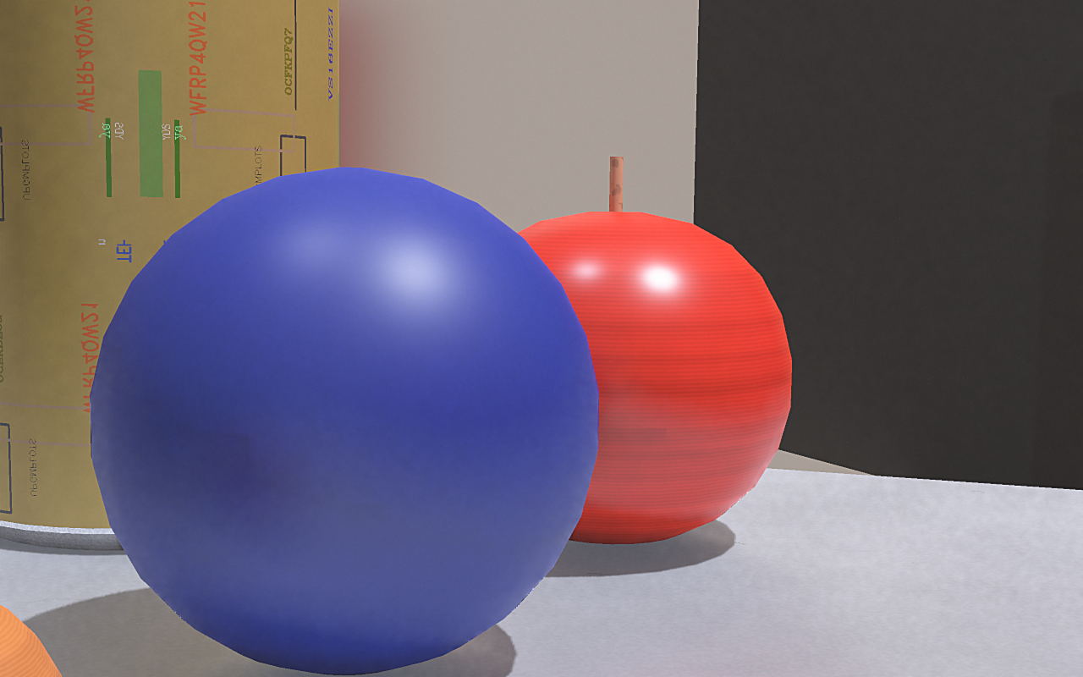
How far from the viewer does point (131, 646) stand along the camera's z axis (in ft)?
0.601

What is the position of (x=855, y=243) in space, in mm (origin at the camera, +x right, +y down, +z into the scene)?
(1138, -345, 4730)

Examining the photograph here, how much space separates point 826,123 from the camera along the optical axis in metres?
4.852

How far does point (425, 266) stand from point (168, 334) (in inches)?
1.19

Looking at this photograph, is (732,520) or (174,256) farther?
(732,520)

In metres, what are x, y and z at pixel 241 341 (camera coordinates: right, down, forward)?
(-0.033, 0.000, 0.145)

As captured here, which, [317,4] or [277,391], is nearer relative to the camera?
[277,391]

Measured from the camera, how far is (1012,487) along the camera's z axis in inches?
11.77

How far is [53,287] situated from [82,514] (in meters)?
0.040

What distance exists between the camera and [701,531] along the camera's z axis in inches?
10.02

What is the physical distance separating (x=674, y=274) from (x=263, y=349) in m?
0.094

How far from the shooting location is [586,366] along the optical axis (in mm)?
167

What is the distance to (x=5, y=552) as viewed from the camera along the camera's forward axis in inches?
9.13

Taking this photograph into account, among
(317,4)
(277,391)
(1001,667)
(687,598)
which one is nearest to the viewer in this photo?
(277,391)

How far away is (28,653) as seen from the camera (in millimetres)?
110

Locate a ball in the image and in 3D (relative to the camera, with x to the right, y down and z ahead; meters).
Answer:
(344, 421), at (-0.021, 0.009, 0.143)

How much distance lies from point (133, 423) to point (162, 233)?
3.28 inches

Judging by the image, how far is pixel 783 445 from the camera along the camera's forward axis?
5.143 m
